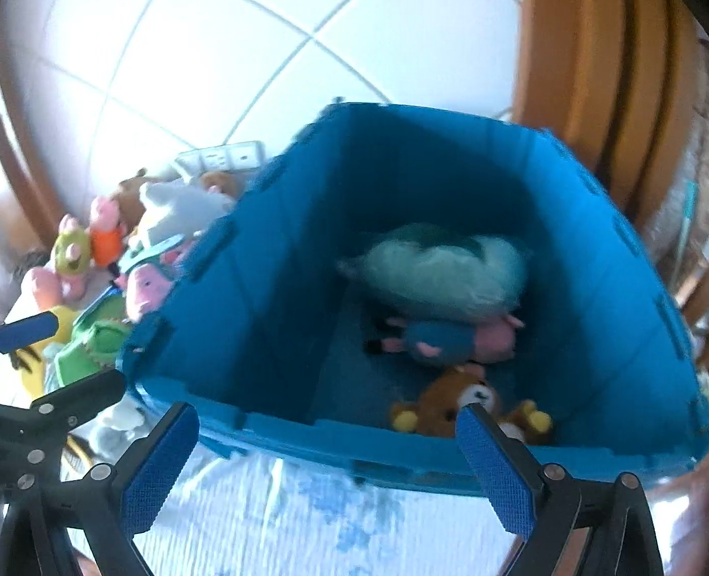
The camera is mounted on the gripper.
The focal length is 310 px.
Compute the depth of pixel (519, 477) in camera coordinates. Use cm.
6.4
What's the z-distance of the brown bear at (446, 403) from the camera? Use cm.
33.8
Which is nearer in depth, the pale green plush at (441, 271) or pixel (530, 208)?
pale green plush at (441, 271)
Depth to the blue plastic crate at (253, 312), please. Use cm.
26.4
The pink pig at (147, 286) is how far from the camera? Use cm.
42.9
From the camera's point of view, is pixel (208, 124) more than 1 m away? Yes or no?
no
